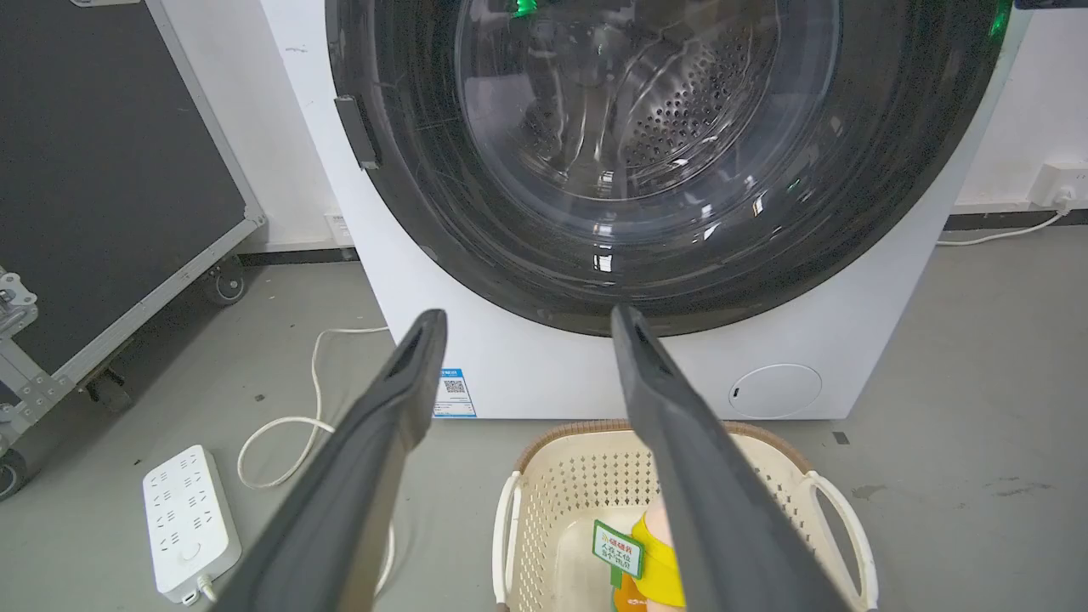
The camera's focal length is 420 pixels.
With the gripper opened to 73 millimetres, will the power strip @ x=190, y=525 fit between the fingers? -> nope
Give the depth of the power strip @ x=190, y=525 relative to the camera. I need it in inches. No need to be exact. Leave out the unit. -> 22
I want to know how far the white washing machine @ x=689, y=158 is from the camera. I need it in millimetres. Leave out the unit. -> 407
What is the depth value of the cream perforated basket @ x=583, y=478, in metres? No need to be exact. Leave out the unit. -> 0.49
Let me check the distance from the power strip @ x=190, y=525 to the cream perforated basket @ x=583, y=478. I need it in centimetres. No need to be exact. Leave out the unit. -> 55
